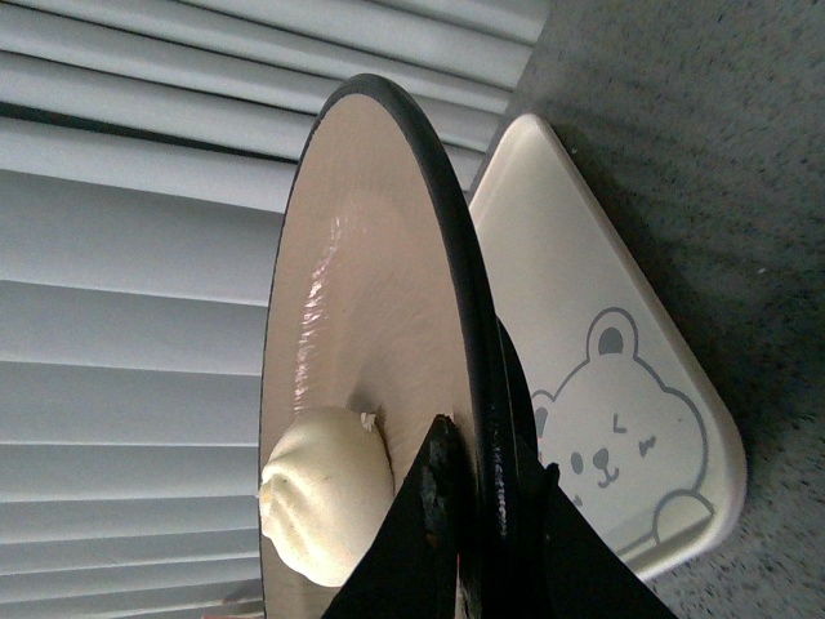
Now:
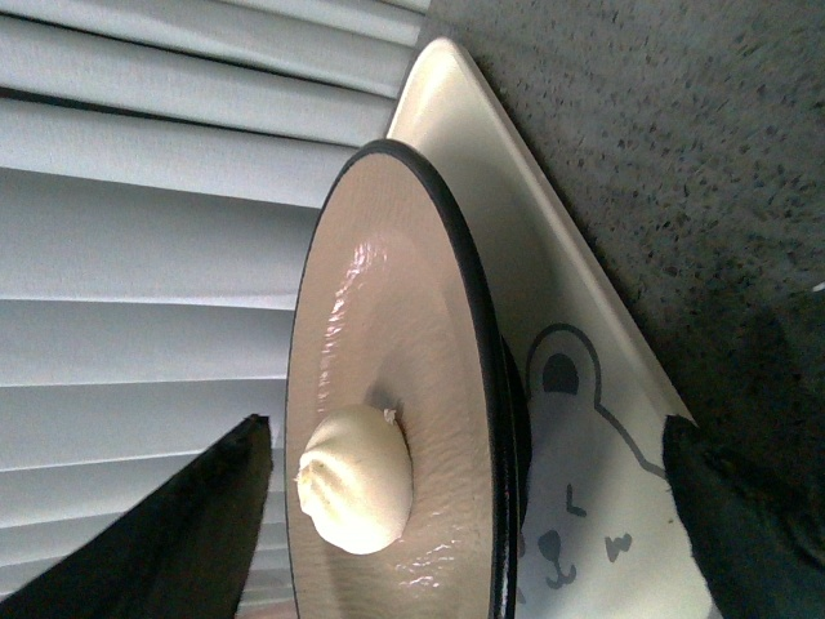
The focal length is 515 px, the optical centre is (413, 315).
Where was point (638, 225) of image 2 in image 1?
[664, 242]
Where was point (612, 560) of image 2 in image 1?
[643, 455]
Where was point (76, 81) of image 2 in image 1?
[259, 140]
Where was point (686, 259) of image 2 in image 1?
[691, 262]
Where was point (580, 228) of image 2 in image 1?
[627, 246]
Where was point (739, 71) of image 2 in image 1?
[722, 151]
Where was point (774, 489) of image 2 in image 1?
on the gripper
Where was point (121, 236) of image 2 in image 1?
[263, 253]
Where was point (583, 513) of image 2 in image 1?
[624, 430]
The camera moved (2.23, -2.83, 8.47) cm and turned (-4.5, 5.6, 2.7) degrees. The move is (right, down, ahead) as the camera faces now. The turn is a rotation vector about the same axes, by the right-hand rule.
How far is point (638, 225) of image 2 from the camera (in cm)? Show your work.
Match in image 1: (664, 242)
Lens distortion: small
Without the rotation = (664, 242) rotated by (4.5, -5.6, -2.7) degrees = (603, 194)
Disparity in x = 603 − 638 = -35 px
Pixels from centre = 603 − 413 = 190 px
Depth = (focal length × move right − pixels from centre × move ahead) ÷ disparity = (515 × 2.23 − 190 × 8.47) ÷ (-35) = (1148.45 − 1609.3) ÷ (-35) = -460.85 ÷ (-35) = 13.2 cm
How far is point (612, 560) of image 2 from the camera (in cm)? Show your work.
Match in image 1: (643, 455)
Lens distortion: small
Without the rotation = (643, 455) rotated by (4.5, -5.6, -2.7) degrees = (587, 399)
Disparity in y = 399 − 560 = -161 px
Pixels from centre = 399 − 315 = 84 px
Depth = (focal length × move down − pixels from centre × move ahead) ÷ disparity = (515 × (-2.83) − 84 × 8.47) ÷ (-161) = (-1457.45 − 711.48) ÷ (-161) = -2168.93 ÷ (-161) = 13.5 cm
